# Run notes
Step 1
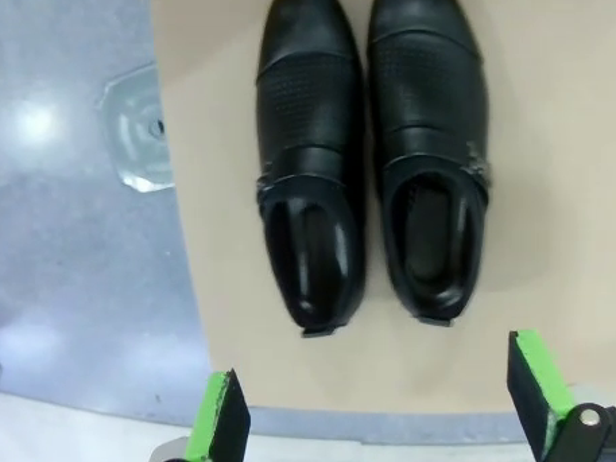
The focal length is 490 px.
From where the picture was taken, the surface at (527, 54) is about 352 mm away.
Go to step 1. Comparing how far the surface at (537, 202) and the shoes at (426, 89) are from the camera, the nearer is the shoes at (426, 89).
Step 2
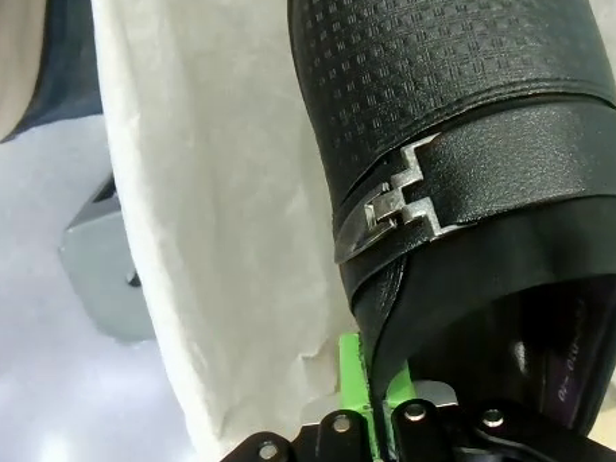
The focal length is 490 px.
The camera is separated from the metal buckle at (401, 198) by 109 mm.
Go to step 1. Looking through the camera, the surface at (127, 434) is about 1845 mm away.
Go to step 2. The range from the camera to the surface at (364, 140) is 119 mm.
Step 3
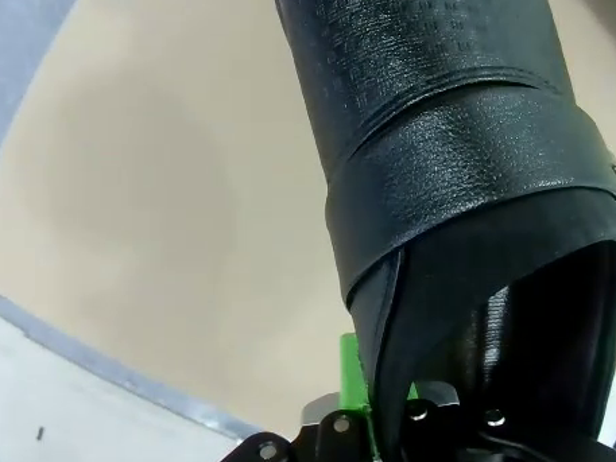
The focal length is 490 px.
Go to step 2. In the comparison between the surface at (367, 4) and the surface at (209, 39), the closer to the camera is the surface at (367, 4).
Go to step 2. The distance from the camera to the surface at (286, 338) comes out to 217 mm.
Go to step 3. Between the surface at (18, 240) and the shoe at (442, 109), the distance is 316 mm.
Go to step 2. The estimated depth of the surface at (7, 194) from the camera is 1213 mm.
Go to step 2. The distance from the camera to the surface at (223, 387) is 187 mm.
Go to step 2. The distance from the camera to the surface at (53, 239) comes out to 1264 mm.
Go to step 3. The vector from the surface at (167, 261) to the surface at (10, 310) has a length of 1324 mm.
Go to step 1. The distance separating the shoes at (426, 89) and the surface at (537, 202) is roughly 150 mm.
